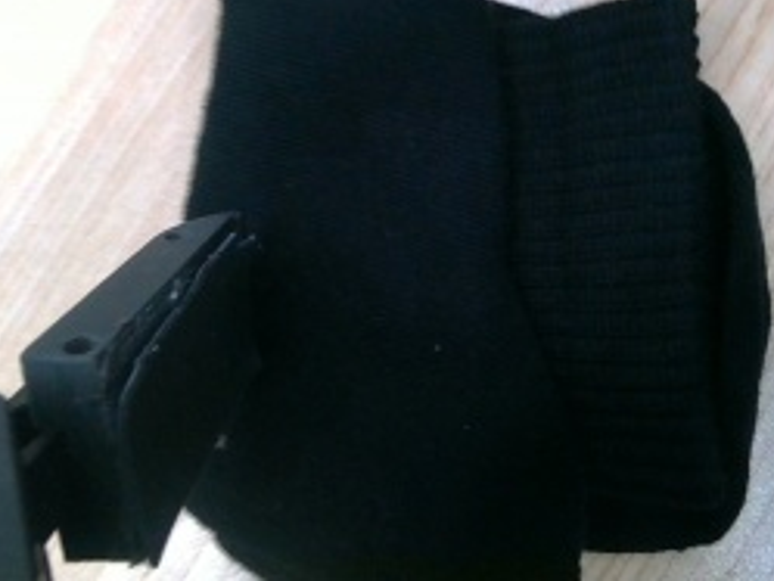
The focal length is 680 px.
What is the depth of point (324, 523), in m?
0.088
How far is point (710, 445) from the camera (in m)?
0.087
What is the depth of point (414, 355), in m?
0.091
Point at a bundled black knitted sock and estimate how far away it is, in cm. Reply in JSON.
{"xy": [477, 153], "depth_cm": 9.6}
